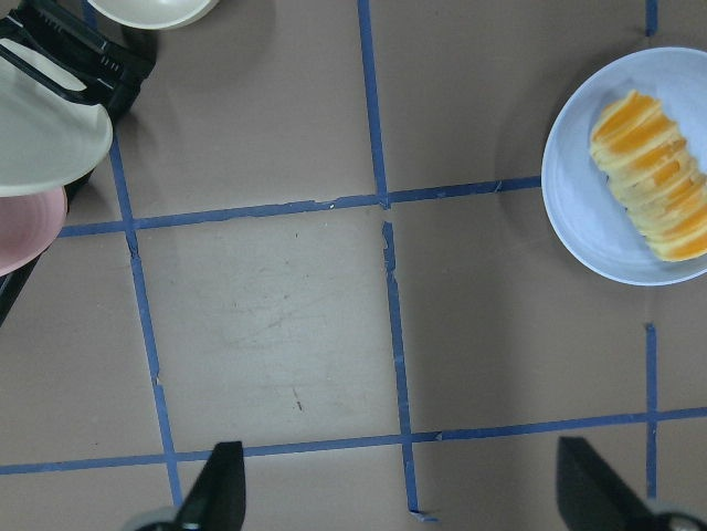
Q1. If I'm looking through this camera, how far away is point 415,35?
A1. 44.7 cm

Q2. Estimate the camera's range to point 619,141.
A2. 41.5 cm

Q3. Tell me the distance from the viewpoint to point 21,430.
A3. 52.8 cm

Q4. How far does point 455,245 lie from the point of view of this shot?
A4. 48.0 cm

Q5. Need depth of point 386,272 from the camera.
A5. 48.7 cm

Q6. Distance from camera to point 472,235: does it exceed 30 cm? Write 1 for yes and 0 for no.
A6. 1

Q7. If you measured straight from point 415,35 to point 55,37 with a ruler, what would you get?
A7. 29.8 cm

